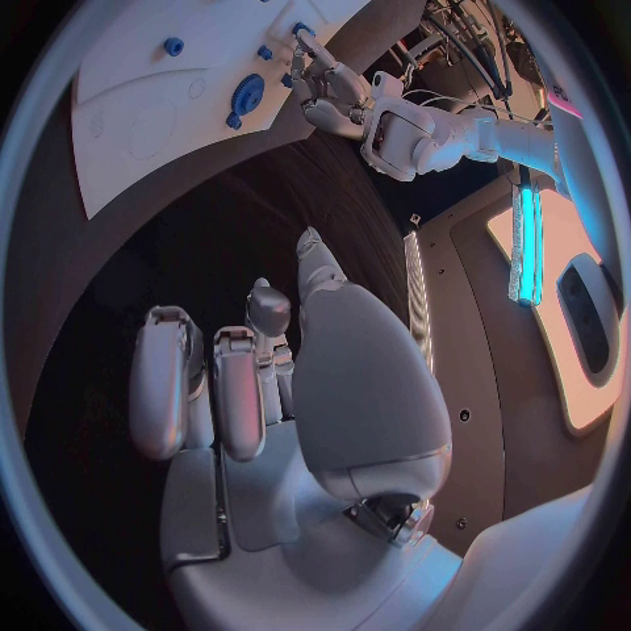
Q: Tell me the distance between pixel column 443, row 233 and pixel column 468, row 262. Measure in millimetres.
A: 815 millimetres
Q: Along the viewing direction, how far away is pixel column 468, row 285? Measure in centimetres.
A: 146.1 centimetres
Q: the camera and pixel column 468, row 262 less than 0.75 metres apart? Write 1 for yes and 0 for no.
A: 0
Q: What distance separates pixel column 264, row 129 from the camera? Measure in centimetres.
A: 31.9 centimetres
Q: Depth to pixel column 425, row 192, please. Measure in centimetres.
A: 244.1 centimetres
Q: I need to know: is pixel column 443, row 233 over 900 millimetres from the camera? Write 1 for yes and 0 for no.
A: 1
